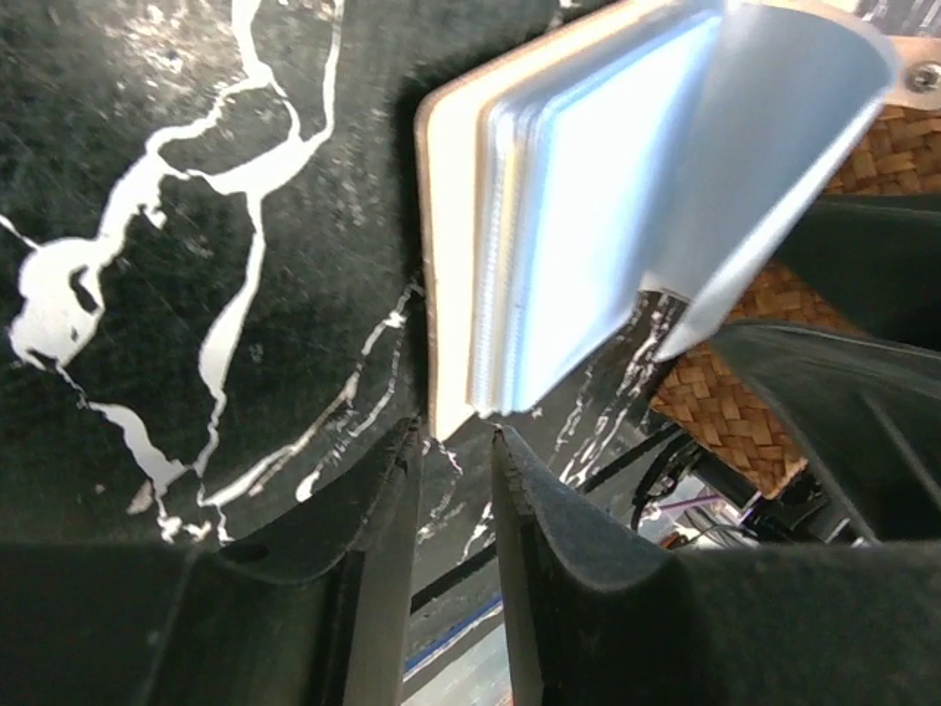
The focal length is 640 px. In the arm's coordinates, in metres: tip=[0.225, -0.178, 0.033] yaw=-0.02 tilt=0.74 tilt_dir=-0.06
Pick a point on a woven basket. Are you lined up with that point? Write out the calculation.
Woven basket: at (927, 153)
Spot straight below the gripper: (398, 382)
Gap right in the image ≈ 0.254 m
Gap up in the image ≈ -0.028 m, ignoring height (the point only appears above the landing spot because of the viewpoint)
Image right, in the arm's axes = (cos(yaw), sin(yaw)) = (cos(-0.02), sin(-0.02)) = (1.000, -0.020)
Image up, in the arm's axes = (-sin(yaw), cos(yaw)) = (0.020, 1.000)
Move = gap right × image right + gap up × image up = 0.254 × (1.000, -0.020) + (-0.028) × (0.020, 1.000) = (0.253, -0.033) m
Goal = tip + move = (0.225, -0.178) + (0.253, -0.033) = (0.478, -0.211) m
Length of the move = √(0.253² + (-0.033)²) = 0.255 m
Lined up (within 0.02 m)? 0.255 ≥ 0.02, so no
